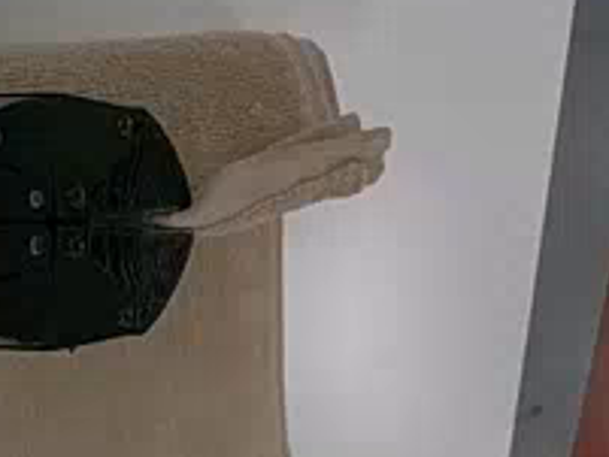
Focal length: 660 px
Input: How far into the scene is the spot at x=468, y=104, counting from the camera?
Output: approximately 0.402 m
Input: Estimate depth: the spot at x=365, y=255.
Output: approximately 0.399 m
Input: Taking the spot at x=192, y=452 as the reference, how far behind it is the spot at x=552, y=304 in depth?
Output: approximately 1.680 m
